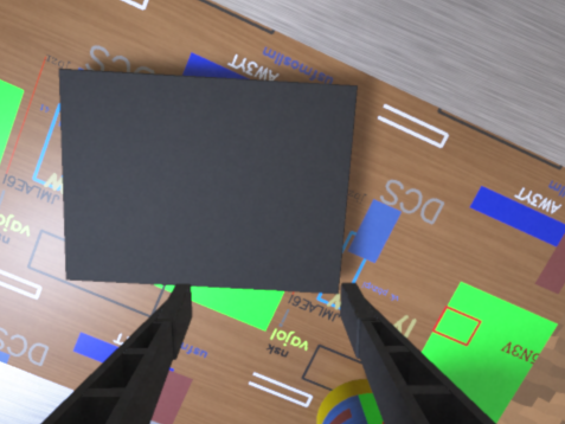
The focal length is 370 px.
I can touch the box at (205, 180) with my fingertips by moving 4 cm to the left, 2 cm up and 11 cm forward.
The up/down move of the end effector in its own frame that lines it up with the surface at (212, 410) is 16 cm down.
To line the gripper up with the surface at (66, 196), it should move 12 cm to the left and 1 cm up.
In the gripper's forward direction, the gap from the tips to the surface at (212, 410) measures 13 cm.
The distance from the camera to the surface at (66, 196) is 23 cm.
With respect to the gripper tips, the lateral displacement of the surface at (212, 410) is 4 cm to the left.
